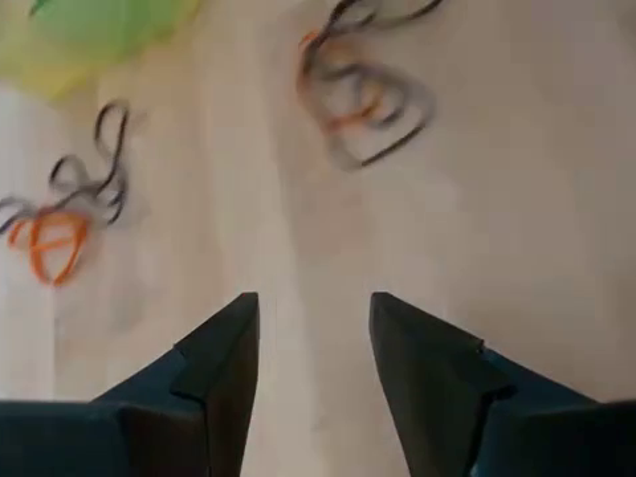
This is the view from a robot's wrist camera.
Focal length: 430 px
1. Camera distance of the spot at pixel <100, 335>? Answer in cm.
27.6 centimeters
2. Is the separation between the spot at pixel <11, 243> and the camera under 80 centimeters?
yes
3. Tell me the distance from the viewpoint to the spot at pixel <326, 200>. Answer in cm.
24.5 centimeters
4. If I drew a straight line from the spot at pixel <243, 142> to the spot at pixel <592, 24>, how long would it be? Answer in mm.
194 millimeters
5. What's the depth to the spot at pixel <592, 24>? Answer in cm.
22.1 centimeters
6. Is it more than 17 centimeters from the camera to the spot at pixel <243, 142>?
yes
